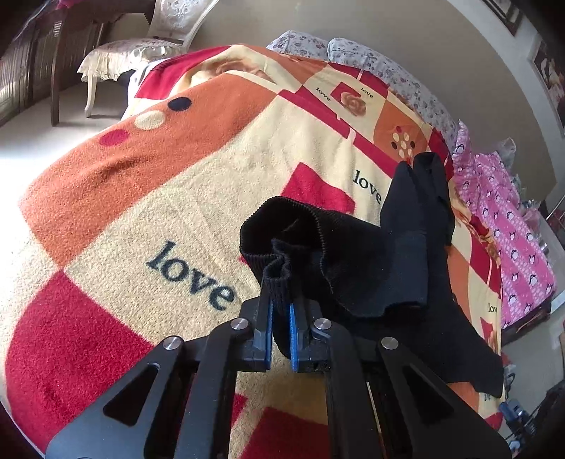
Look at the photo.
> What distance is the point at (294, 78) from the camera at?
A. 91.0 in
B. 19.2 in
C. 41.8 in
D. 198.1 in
B. 19.2 in
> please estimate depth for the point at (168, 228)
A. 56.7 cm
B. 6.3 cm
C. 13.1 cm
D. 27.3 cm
C. 13.1 cm
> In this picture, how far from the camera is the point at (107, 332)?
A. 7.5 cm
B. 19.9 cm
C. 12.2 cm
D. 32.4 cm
A. 7.5 cm
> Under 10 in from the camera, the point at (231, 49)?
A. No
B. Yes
A. No
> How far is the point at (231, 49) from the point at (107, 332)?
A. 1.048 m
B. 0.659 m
B. 0.659 m
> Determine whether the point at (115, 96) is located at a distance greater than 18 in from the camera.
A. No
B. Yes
B. Yes
